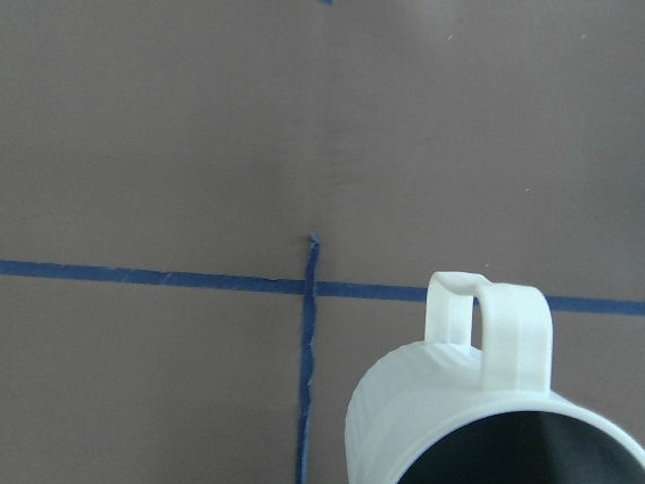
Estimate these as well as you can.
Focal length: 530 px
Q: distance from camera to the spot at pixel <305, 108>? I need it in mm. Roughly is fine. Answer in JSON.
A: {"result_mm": 372}
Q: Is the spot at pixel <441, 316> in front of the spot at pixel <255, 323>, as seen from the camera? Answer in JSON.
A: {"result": true}
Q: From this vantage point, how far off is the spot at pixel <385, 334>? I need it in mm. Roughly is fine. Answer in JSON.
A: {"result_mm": 358}
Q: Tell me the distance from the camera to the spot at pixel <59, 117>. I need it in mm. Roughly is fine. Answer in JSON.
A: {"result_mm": 370}
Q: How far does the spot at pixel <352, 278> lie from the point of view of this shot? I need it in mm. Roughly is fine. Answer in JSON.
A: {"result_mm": 361}
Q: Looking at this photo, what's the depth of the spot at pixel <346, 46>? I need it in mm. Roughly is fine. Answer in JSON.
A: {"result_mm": 377}
